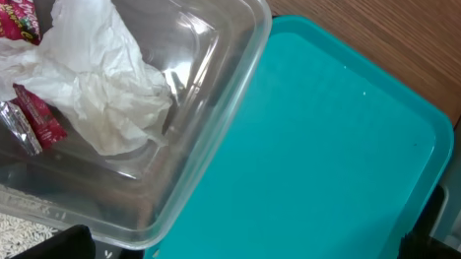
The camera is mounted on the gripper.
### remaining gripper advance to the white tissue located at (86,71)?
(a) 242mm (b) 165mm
(b) 165mm

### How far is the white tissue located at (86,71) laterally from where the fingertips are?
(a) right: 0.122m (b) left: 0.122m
(b) left: 0.122m

